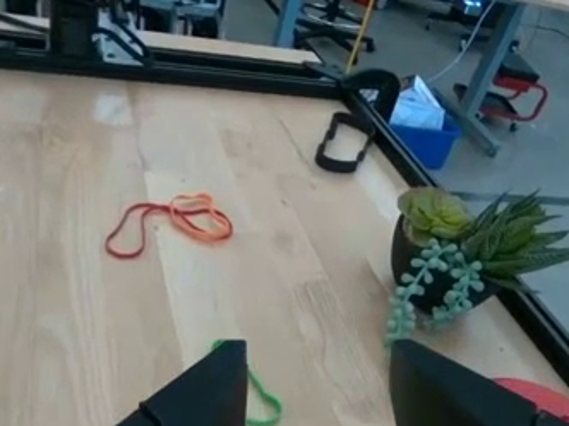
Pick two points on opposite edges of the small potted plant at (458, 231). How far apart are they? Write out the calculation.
Actual size: about 9.6 cm
Edge pixels: (442, 191), (487, 298)
Size in pixels = sqrt((487 - 442)^2 + (298 - 191)^2) = 116 px
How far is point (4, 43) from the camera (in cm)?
63.8
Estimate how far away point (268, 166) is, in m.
0.590
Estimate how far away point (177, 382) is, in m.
0.084
